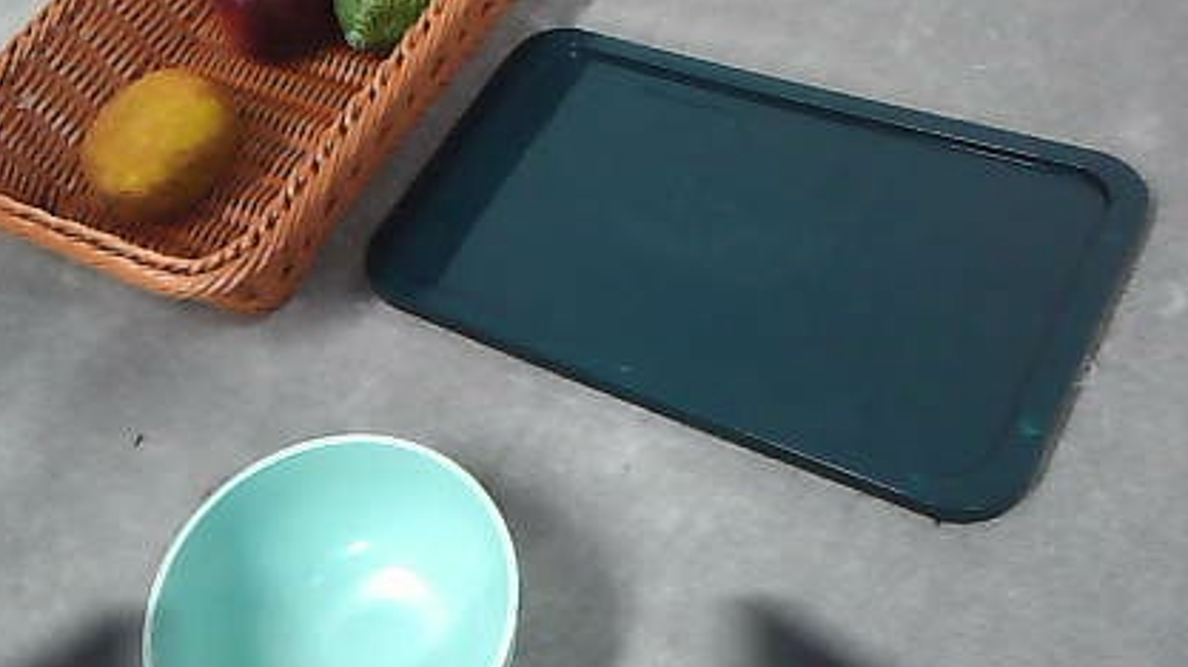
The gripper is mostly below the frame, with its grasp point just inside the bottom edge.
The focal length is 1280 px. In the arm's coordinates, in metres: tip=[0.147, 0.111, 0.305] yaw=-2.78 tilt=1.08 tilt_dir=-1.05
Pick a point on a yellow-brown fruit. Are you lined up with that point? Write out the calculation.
Yellow-brown fruit: at (160, 141)
Going straight down, the gripper lands: below the image
Offset right in the image ≈ -0.181 m
Offset up in the image ≈ 0.346 m
Image right, in the arm's axes = (cos(yaw), sin(yaw)) = (cos(-2.78), sin(-2.78)) = (-0.935, -0.354)
Image up, in the arm's axes = (-sin(yaw), cos(yaw)) = (0.354, -0.935)
Move = offset right × image right + offset up × image up = -0.181 × (-0.935, -0.354) + 0.346 × (0.354, -0.935) = (0.292, -0.259) m
Goal = tip + move = (0.147, 0.111) + (0.292, -0.259) = (0.439, -0.148) m
Distance to move = √(0.292² + (-0.259)²) = 0.390 m
Lined up (within 0.02 m)? 0.390 ≥ 0.02, so no
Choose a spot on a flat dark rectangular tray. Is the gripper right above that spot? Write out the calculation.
Flat dark rectangular tray: at (756, 263)
Going straight down, the gripper lands: below the image
Offset right in the image ≈ 0.048 m
Offset up in the image ≈ 0.277 m
Image right, in the arm's axes = (cos(yaw), sin(yaw)) = (cos(-2.78), sin(-2.78)) = (-0.935, -0.354)
Image up, in the arm's axes = (-sin(yaw), cos(yaw)) = (0.354, -0.935)
Move = offset right × image right + offset up × image up = 0.048 × (-0.935, -0.354) + 0.277 × (0.354, -0.935) = (0.053, -0.276) m
Goal = tip + move = (0.147, 0.111) + (0.053, -0.276) = (0.200, -0.165) m
Distance to move = √(0.053² + (-0.276)²) = 0.281 m
Lined up (within 0.02 m)? 0.281 ≥ 0.02, so no
